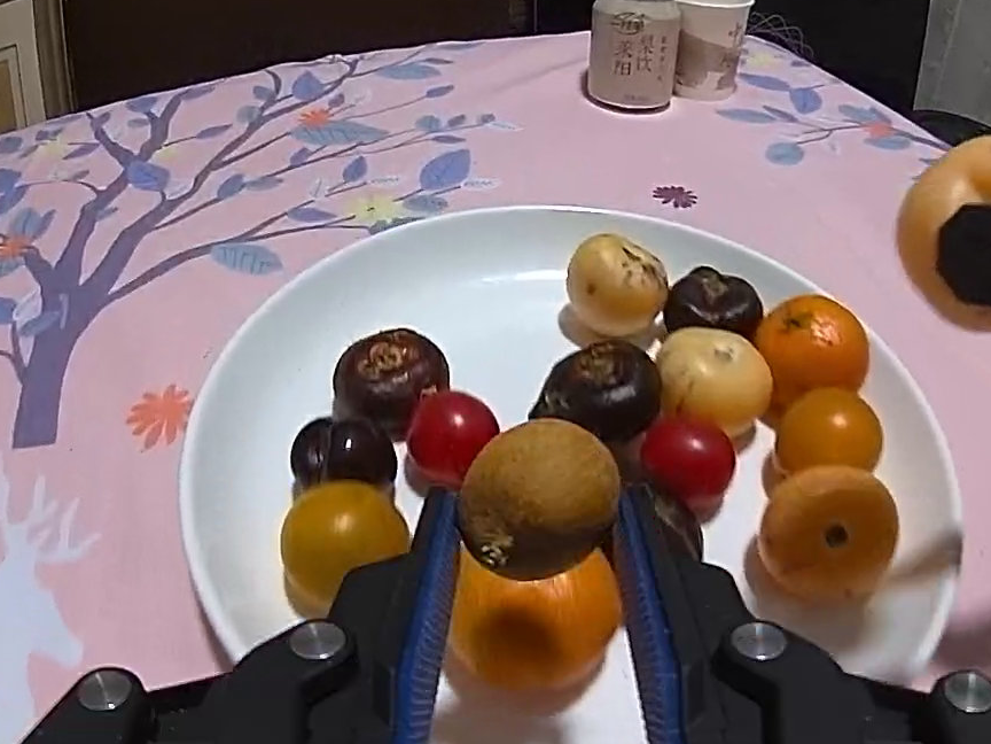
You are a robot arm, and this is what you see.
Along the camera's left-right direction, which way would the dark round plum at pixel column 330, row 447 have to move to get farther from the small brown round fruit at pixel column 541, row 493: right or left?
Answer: left
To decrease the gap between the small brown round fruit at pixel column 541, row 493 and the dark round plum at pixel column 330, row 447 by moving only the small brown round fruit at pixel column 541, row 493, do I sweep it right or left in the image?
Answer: left
